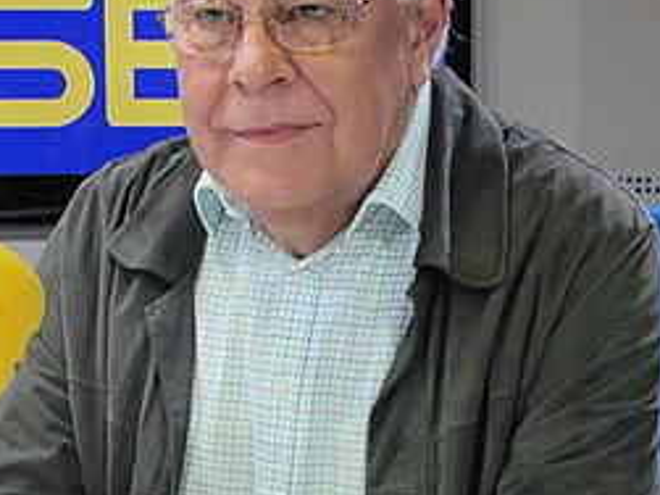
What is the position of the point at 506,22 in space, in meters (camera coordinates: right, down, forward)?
(0.39, -0.49, 3.20)

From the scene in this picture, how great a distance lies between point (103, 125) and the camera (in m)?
3.11

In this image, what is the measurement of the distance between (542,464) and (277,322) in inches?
11.6

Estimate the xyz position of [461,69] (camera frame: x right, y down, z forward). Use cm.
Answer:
(29, -39, 319)

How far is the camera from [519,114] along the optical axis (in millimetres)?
3230

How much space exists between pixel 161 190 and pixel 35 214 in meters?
1.78

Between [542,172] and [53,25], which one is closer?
[542,172]

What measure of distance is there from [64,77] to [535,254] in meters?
2.01

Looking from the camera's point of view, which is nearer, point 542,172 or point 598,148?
point 542,172

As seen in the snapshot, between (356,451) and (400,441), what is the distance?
5 cm

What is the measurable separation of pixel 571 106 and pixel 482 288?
2.07 meters

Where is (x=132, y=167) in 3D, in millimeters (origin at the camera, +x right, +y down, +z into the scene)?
(-196, -79, 1464)

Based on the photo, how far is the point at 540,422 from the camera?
3.87 ft

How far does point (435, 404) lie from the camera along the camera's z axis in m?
1.23

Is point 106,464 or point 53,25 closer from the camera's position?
point 106,464

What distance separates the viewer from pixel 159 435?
1.30 metres

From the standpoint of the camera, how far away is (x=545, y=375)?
47.4 inches

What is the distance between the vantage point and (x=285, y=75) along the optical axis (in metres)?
1.23

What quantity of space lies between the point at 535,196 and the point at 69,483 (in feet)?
1.64

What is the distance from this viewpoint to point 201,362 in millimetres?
1328

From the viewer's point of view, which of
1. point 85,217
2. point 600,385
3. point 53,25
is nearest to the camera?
point 600,385

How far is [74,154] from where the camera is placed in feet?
10.2

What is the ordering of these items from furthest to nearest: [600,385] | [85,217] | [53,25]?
[53,25]
[85,217]
[600,385]
